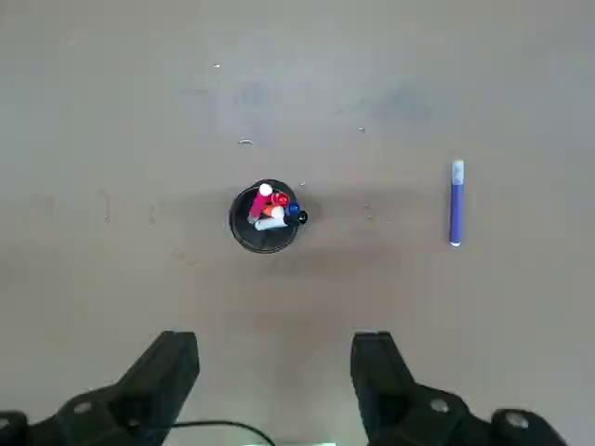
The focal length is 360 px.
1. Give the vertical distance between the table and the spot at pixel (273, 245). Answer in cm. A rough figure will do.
Around 10 cm
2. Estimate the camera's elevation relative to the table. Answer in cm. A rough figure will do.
Around 55 cm
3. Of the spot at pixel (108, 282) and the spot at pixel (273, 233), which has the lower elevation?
The spot at pixel (108, 282)
